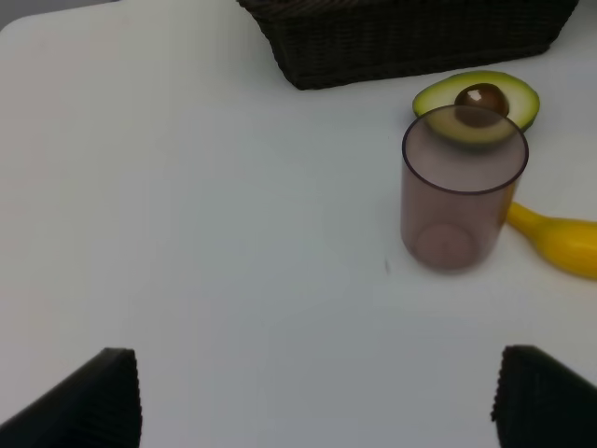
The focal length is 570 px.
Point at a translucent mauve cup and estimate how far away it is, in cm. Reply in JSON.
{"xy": [464, 200], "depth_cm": 30.1}
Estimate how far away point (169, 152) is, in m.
0.448
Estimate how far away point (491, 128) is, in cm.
31.9
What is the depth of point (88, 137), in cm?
46.2
